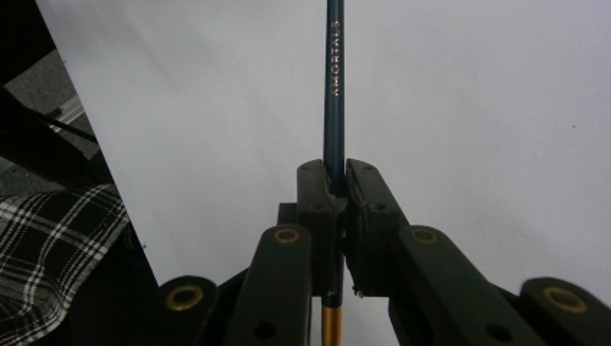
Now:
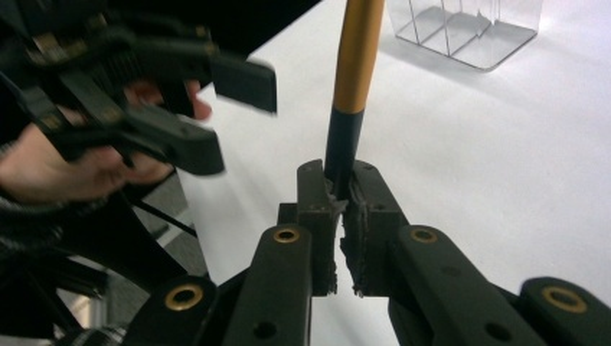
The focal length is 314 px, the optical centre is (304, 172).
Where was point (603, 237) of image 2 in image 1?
[468, 106]
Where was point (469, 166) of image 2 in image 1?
[375, 37]
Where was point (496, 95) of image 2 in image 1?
out of view
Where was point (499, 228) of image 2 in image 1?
[391, 97]
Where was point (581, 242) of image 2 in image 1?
[452, 111]
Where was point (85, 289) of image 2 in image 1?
out of view
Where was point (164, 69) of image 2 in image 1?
out of view
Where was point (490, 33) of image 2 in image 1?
out of view
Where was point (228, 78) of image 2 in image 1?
moved
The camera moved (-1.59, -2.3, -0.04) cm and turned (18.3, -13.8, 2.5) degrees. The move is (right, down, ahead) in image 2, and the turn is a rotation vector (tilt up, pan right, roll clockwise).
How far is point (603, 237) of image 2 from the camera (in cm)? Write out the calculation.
In image 1: (468, 106)
Lens distortion: small
Without the rotation = (468, 106) rotated by (-18.3, 13.8, -2.5) degrees = (574, 195)
Disparity in y = 195 - 237 = -42 px
Pixels from centre = 195 - 172 = 23 px
Depth = (focal length * move down - pixels from centre * move ahead) / disparity = (314 * (-2.3) - 23 * (-0.04)) / (-42) = (-722.2 - (-0.92)) / (-42) = -721.28 / (-42) = 17.2 cm
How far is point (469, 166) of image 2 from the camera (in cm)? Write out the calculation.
In image 1: (375, 37)
Lens distortion: small
Without the rotation = (375, 37) rotated by (-18.3, 13.8, -2.5) degrees = (447, 134)
Disparity in y = 134 - 166 = -32 px
Pixels from centre = 134 - 172 = -38 px
Depth = (focal length * move down - pixels from centre * move ahead) / disparity = (314 * (-2.3) - (-38) * (-0.04)) / (-32) = (-722.2 - 1.52) / (-32) = -723.72 / (-32) = 22.6 cm
